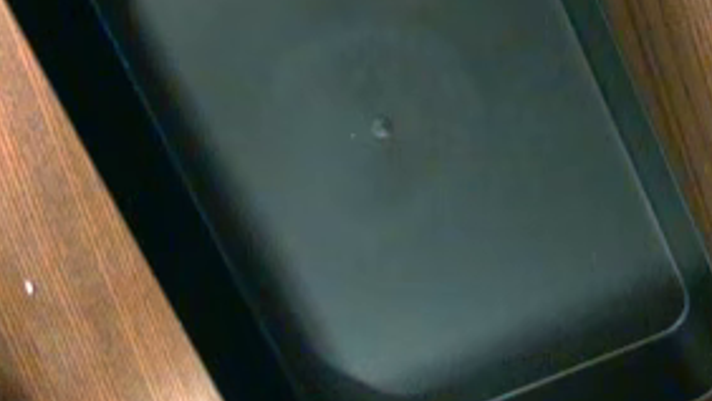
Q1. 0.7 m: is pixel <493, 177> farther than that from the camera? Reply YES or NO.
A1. NO.

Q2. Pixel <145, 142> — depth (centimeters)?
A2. Approximately 33.8 cm.

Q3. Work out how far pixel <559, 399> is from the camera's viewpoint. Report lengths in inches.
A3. Maybe 13.0 in.

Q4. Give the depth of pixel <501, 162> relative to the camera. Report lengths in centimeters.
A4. Roughly 32.0 cm from the viewpoint.

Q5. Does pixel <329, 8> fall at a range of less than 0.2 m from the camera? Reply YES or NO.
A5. NO.

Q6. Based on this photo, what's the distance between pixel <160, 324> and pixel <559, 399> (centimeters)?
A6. Roughly 17.1 cm in a straight line.

